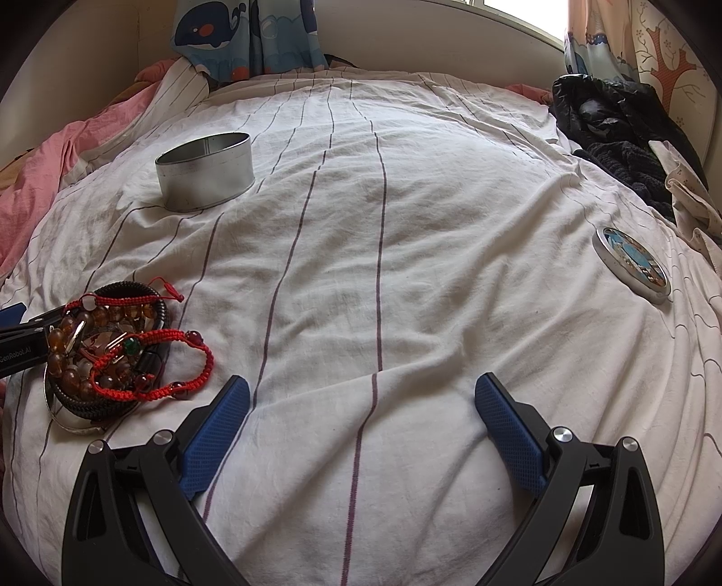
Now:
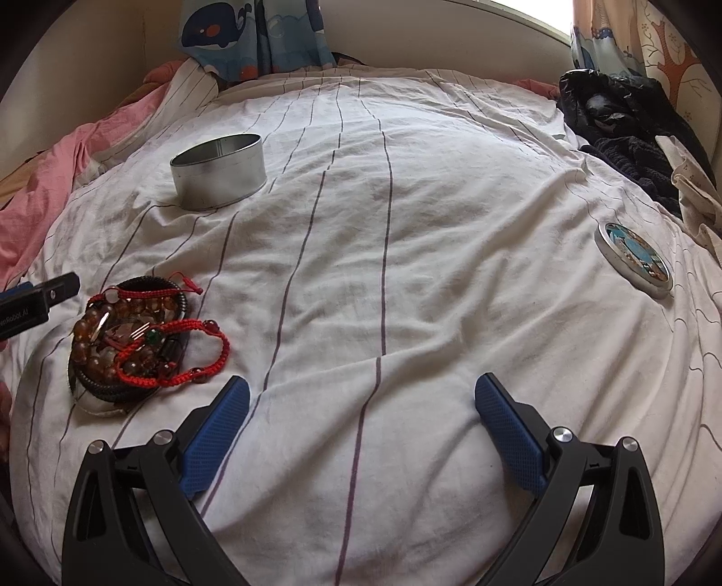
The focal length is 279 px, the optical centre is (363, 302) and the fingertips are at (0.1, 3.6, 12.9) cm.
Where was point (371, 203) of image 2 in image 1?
[364, 206]
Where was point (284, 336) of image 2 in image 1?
[271, 349]
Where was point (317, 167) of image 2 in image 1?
[307, 167]
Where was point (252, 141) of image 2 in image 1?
[240, 140]
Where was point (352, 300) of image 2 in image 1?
[345, 310]
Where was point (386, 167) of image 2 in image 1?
[379, 168]
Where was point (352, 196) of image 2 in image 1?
[344, 197]
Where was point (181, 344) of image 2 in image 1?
[160, 357]
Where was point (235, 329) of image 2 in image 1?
[219, 341]
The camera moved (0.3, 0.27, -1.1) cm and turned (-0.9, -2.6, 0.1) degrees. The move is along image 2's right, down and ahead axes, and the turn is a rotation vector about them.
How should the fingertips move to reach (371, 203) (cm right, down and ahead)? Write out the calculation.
Same point in image 1: (364, 206)
Lens distortion: small
Without the rotation = (364, 206) rotated by (0.9, 2.6, -0.1) degrees = (377, 201)
Disparity in x = 377 - 371 = 6 px, too small to triangulate
Depth ≈ 19.2 cm
Right of the camera ≈ 0.6 cm
Down from the camera ≈ -7.2 cm
Offset = (right, down, depth) - fingertips = (0.6, -7.2, 19.2) - (0.1, 3.6, 12.9) = (0.5, -10.8, 6.3) cm
Between the fingers? no
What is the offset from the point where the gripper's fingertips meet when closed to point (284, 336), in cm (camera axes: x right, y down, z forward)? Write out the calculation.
Same point in image 1: (271, 349)
Lens distortion: small
Without the rotation = (271, 349) rotated by (0.9, 2.6, -0.1) degrees = (285, 344)
Disparity in y = 344 - 336 = 8 px, too small to triangulate
Depth ≈ 13.6 cm
Right of the camera ≈ -4.0 cm
Down from the camera ≈ 1.7 cm
Offset = (right, down, depth) - fingertips = (-4.0, 1.7, 13.6) - (0.1, 3.6, 12.9) = (-4.1, -1.9, 0.7) cm
Between the fingers? maybe
